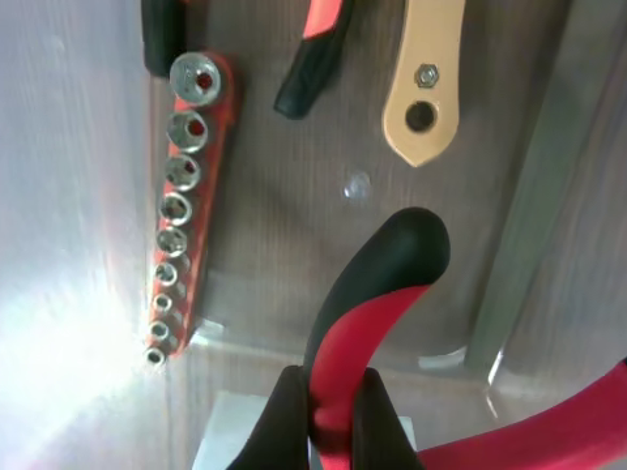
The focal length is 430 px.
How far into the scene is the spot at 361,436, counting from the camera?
Roughly 66 millimetres from the viewpoint.

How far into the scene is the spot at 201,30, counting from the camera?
Roughly 148 millimetres from the viewpoint.

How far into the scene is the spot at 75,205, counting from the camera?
Roughly 172 millimetres from the viewpoint.

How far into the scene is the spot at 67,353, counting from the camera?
Roughly 194 millimetres from the viewpoint.

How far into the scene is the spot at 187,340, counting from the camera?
Roughly 185 millimetres from the viewpoint.

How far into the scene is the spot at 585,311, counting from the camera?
Roughly 175 millimetres from the viewpoint.

